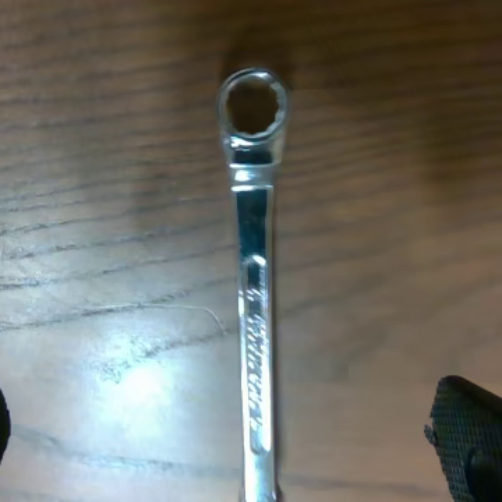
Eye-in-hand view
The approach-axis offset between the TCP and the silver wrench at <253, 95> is 2 in.
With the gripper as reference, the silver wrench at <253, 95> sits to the right.
